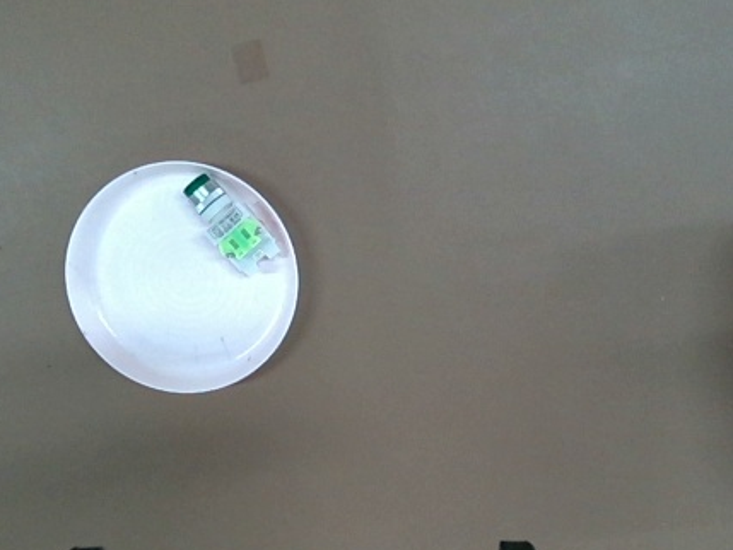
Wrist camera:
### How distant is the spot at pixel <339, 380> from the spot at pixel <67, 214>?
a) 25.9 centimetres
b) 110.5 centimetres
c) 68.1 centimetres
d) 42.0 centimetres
a

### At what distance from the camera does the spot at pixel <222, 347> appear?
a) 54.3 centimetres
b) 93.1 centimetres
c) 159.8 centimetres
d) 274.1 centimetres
a

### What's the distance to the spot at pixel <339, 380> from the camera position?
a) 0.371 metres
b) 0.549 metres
b

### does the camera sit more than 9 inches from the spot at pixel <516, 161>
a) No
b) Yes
b

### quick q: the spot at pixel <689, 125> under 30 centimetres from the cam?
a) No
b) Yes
a

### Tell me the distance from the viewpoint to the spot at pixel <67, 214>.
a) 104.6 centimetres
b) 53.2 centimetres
b

